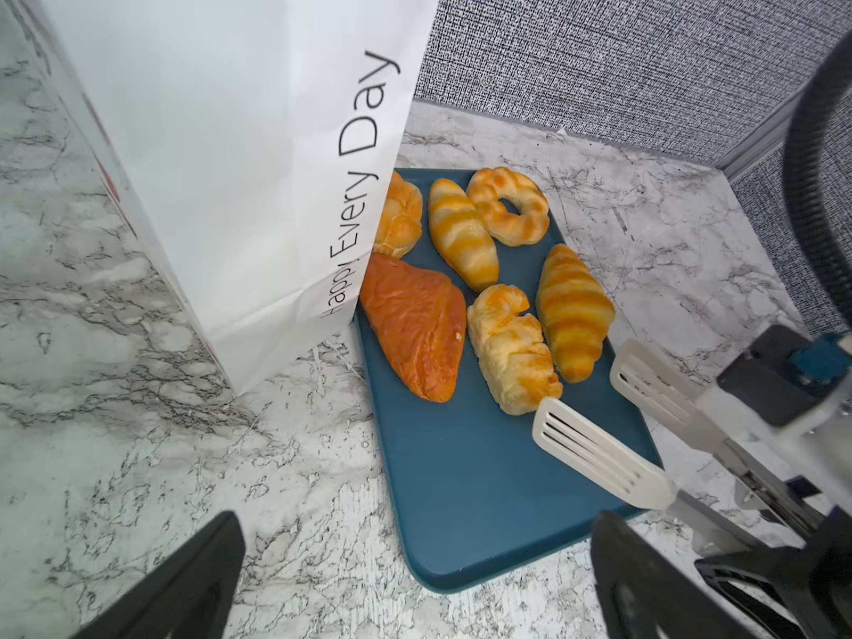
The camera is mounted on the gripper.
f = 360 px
### Robot, is the teal tray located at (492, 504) under 6.6in from your finger tips?
No

### If the end effector should aim straight at the white paper bag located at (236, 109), what in-plane move is needed? (Unit: inches) Use a full sentence.
Before approaching the white paper bag, the arm must first move 2.0in to the left and 3.7in up.

### Measured only along the gripper's pointing direction, how far away from the fingertips is the pale pastry located at (506, 338)? (Unit: inches) Use a full sentence.
Along where the gripper points, the separation between its tips and the pale pastry located at (506, 338) is 8.3in.

### Tell me the sideways offset of the pale pastry located at (506, 338) relative to the end effector. (Unit: inches) Use a full sentence.
The lateral offset of the pale pastry located at (506, 338) from the gripper fingertips is 3.3in to the right.

### fingertips to the white paper bag, forward component along the tool axis only? (Unit: inches) Use a full sentence.
In the pointing direction, the distance still to close between the jaws and the white paper bag is 2.3in.

